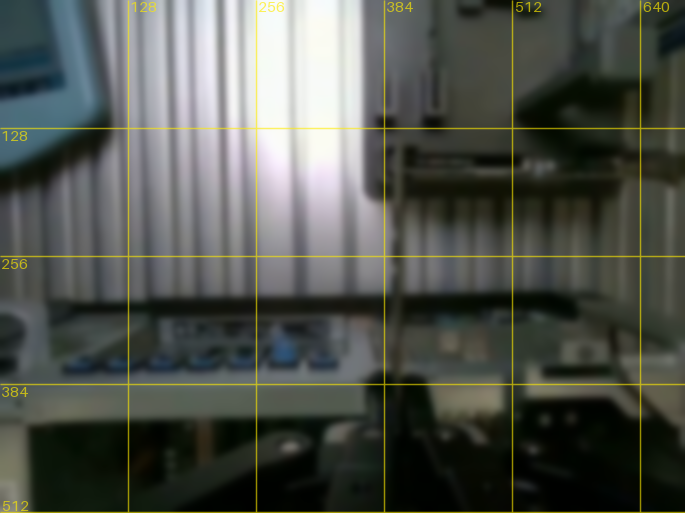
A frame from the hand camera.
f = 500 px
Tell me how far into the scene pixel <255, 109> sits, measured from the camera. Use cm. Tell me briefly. The distance between the lens and pixel <255, 109> is 39.0 centimeters.
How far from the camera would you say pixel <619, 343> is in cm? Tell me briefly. The camera sees pixel <619, 343> at a depth of 28.9 centimeters.
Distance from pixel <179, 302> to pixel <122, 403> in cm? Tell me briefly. The Euclidean distance from pixel <122, 403> to pixel <179, 302> measures 15.7 centimeters.
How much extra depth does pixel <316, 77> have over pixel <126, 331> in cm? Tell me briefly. The distance from the camera to pixel <316, 77> exceeds that to pixel <126, 331> by 5.2 centimeters.
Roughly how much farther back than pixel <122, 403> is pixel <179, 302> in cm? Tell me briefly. With pixel <122, 403> set to zero depth, pixel <179, 302> sits at 15.2 centimeters.
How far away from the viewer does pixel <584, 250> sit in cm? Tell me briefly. Relative to the camera, pixel <584, 250> sits at a depth of 39.9 centimeters.
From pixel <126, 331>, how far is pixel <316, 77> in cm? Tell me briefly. Taking depth into account, pixel <126, 331> and pixel <316, 77> are 23.3 centimeters apart.
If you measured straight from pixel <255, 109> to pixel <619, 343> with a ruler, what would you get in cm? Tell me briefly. In the real scene, pixel <255, 109> and pixel <619, 343> are separated by 30.2 centimeters, point to point.
